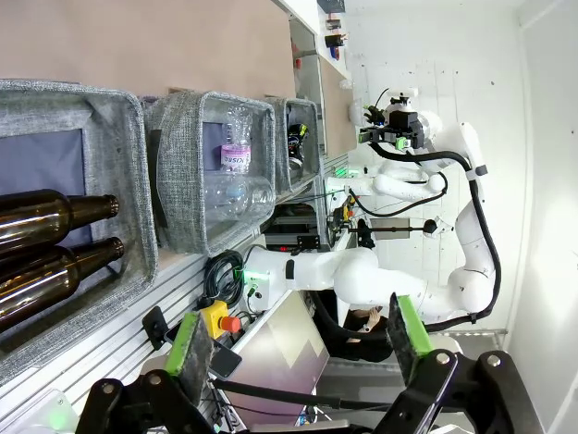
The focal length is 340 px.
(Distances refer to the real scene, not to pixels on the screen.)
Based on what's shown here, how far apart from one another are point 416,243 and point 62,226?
3649 millimetres

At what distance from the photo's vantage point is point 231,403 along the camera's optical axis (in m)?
0.747

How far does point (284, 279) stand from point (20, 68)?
835 millimetres

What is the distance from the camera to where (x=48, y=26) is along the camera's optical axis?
26.0 cm

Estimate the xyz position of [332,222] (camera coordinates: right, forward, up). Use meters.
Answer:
(0.285, 2.185, -0.036)

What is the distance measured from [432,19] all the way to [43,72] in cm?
348.5

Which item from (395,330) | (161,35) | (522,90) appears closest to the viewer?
(395,330)

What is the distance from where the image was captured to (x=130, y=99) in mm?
316

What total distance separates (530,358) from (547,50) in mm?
3175

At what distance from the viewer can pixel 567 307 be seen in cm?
216.1

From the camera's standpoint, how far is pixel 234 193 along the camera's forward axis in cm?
62.2

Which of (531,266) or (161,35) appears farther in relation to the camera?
(531,266)

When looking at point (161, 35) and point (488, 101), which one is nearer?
point (161, 35)

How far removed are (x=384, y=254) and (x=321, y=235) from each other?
71.14 inches

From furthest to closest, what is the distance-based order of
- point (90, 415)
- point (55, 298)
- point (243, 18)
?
point (243, 18) → point (55, 298) → point (90, 415)

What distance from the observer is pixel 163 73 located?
46.4cm

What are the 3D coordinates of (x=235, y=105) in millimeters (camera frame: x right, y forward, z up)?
(-88, 526, 184)

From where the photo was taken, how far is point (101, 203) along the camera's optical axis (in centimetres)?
33.0

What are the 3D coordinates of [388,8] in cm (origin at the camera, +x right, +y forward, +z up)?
(101.0, 283.9, 211.7)

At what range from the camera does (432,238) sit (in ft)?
11.153

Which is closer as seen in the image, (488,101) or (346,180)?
(346,180)

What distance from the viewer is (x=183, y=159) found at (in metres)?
0.396

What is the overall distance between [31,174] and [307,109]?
806 millimetres
